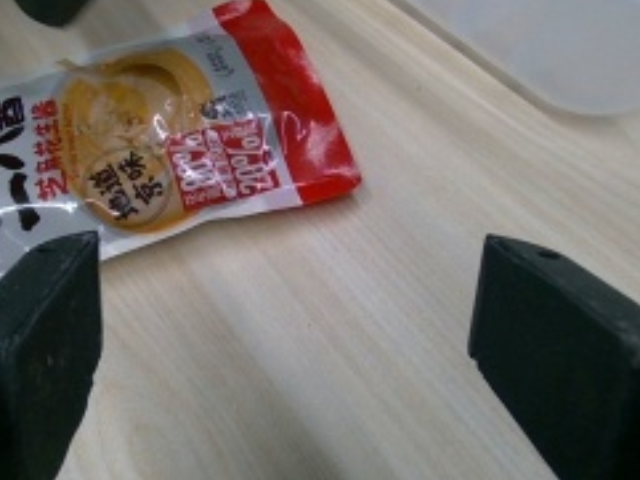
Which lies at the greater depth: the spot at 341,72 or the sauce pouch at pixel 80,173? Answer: the spot at 341,72
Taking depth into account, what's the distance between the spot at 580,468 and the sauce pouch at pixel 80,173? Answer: 13.7 centimeters
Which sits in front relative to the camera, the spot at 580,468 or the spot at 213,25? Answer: the spot at 580,468
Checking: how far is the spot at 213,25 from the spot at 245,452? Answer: 14.3 centimeters
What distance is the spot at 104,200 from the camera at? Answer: 15.6 centimeters
